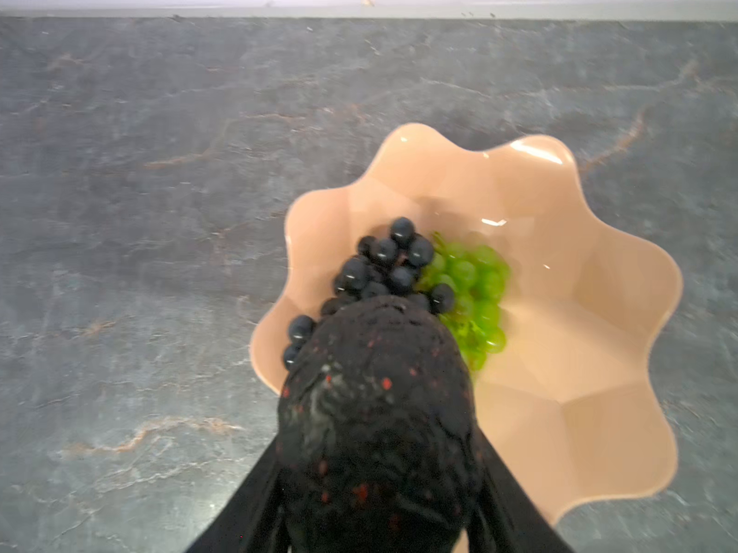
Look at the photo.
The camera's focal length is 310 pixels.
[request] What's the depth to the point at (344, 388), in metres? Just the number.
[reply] 0.063
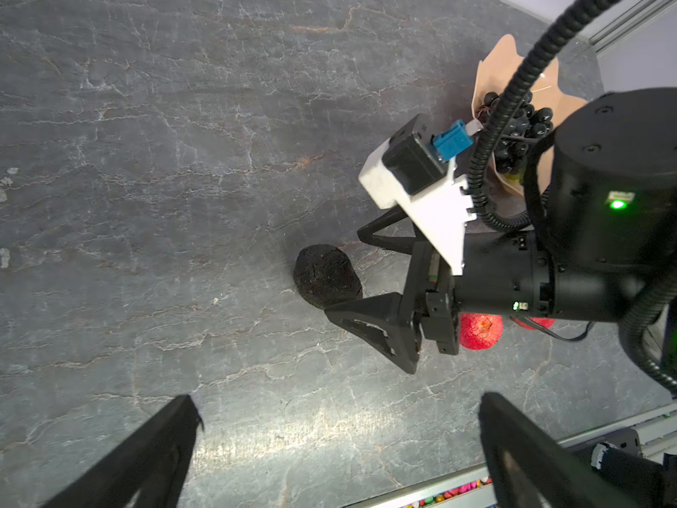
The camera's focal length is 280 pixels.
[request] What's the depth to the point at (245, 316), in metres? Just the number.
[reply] 0.282
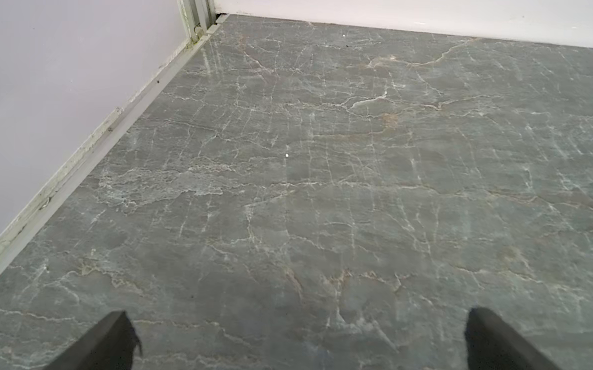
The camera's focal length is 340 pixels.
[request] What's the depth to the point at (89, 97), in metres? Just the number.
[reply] 0.322
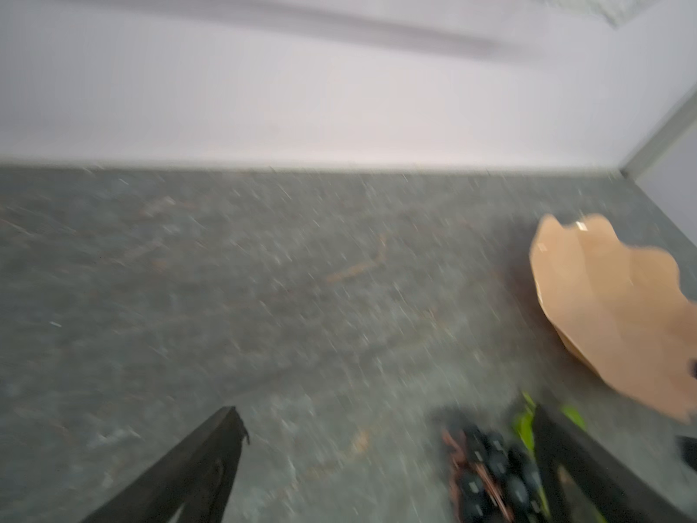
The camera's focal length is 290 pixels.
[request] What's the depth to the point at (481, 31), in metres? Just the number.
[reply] 0.389
